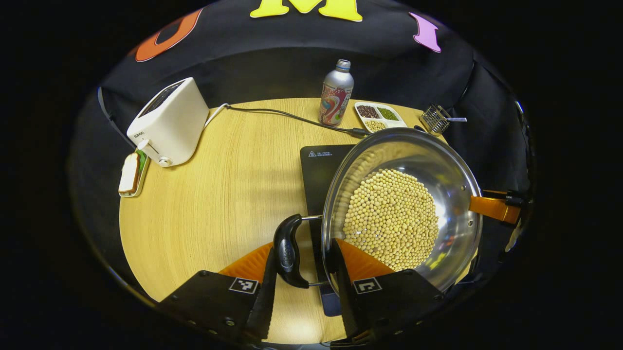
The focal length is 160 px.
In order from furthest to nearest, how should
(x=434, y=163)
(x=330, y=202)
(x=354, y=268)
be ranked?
(x=434, y=163) > (x=330, y=202) > (x=354, y=268)

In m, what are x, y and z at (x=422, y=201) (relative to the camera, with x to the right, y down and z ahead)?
(0.170, 0.041, 0.191)

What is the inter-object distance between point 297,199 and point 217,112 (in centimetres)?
27.5

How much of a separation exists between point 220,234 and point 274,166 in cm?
13.4

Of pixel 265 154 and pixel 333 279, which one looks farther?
pixel 265 154

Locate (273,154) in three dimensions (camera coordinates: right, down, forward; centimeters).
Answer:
(-5.6, -4.2, 23.1)

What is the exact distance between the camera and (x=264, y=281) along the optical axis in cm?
7.5

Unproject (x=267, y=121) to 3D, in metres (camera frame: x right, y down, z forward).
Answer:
(-0.080, -0.120, 0.264)

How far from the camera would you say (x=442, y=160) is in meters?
0.172

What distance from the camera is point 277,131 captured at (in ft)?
0.830

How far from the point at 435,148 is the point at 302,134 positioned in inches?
8.45

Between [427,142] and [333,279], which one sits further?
[427,142]

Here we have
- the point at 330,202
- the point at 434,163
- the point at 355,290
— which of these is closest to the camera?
the point at 355,290

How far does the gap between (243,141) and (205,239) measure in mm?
183

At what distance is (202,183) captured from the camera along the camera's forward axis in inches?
7.70

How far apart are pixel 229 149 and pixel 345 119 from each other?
0.746 feet

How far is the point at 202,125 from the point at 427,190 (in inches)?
16.64

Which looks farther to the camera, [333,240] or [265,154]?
[265,154]

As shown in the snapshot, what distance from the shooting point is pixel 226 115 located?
26.7 centimetres

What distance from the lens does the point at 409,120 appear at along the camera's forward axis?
319 millimetres

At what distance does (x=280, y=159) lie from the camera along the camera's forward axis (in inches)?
8.97

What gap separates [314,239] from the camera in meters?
0.172

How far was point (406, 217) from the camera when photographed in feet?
0.593
